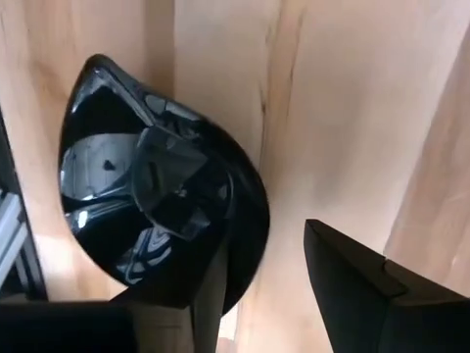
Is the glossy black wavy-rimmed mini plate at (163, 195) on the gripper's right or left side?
left
